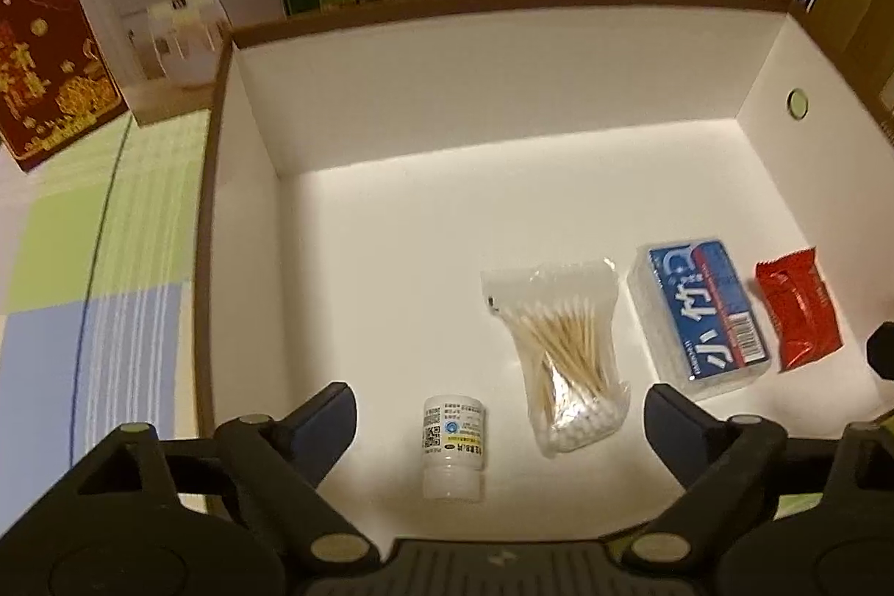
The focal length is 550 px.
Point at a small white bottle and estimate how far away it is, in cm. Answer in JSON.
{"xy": [452, 447], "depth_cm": 22.9}
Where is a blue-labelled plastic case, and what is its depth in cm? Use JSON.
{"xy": [701, 320], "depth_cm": 26.5}
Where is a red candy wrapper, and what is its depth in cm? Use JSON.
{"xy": [798, 317], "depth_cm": 28.1}
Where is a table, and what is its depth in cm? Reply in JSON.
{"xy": [74, 262], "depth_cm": 27.9}
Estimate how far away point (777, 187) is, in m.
0.358
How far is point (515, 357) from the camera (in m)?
0.281
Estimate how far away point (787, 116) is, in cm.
33.1
